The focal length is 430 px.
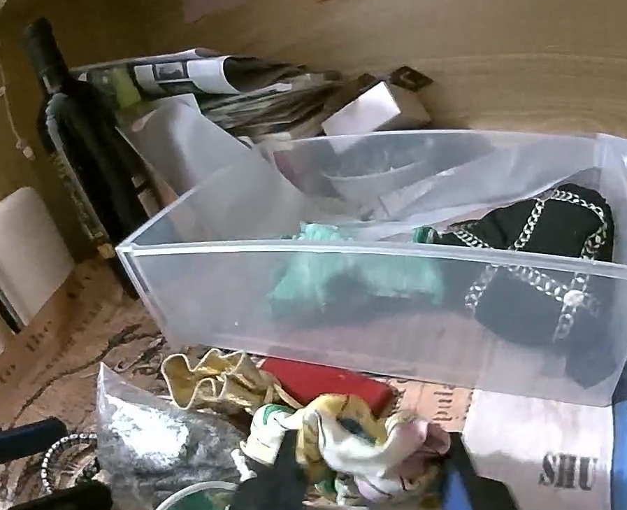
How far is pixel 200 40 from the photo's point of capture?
0.482 metres

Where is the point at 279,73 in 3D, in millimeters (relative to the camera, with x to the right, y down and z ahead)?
(-38, -184, 409)

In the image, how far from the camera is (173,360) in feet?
0.615

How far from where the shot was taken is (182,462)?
5.68 inches

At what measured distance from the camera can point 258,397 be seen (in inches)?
6.46

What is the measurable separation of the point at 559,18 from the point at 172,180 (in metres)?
0.360

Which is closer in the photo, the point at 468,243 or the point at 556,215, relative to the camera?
the point at 556,215

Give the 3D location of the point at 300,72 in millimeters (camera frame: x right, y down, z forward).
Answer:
(-18, -194, 428)

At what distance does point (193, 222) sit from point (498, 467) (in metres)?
0.227

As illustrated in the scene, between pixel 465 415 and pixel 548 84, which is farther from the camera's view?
pixel 548 84

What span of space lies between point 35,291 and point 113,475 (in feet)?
0.940

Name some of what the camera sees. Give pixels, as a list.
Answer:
- crumpled multicoloured cloth [360, 437]
- transparent plastic bin [395, 269]

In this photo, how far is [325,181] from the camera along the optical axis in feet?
1.207

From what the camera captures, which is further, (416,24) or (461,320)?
(416,24)

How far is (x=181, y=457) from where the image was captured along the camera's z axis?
0.145 meters

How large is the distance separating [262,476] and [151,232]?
0.187 meters

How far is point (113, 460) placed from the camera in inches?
6.20

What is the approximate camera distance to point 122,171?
0.355 m
